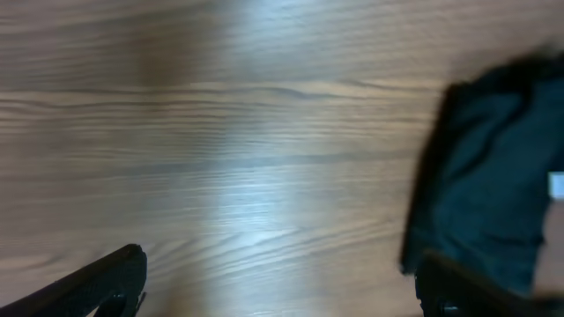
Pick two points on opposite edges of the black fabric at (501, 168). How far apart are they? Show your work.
Real size ≈ 13.6 cm
Edge pixels: (425, 152), (546, 179)
Size in the image = sqrt((546 - 425)^2 + (179 - 152)^2) = 124 px
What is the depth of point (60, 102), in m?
0.225
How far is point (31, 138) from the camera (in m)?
0.233
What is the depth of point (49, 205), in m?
0.262
